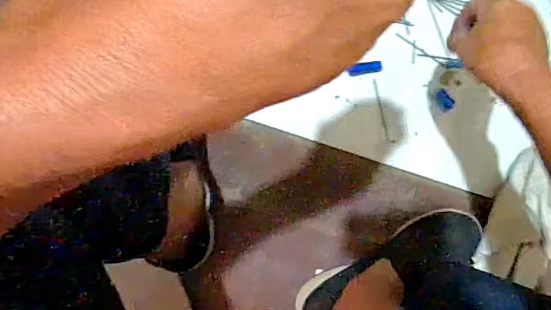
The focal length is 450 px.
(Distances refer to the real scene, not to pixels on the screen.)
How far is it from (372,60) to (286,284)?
0.325 m

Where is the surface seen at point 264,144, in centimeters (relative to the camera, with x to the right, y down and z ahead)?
(-1.0, -1.4, 61.3)

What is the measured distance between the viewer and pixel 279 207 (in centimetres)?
62.5

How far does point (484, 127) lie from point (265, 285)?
370 mm

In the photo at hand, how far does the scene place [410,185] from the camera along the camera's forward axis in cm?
60.9

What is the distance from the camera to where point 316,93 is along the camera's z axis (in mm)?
600

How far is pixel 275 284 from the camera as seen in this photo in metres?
0.623

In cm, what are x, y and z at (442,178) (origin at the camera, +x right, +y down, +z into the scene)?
(23.7, 3.4, 60.2)

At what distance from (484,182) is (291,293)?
1.009 feet

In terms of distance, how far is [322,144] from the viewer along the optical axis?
612mm

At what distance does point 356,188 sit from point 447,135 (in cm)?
14.8

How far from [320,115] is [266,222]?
0.162 m

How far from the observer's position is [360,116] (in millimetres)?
605

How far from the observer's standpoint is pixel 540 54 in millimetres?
315

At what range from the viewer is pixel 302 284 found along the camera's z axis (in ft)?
2.047

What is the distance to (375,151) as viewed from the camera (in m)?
0.609

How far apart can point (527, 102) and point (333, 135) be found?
32.4 centimetres

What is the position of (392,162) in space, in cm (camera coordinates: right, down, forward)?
(16.6, 1.1, 61.0)
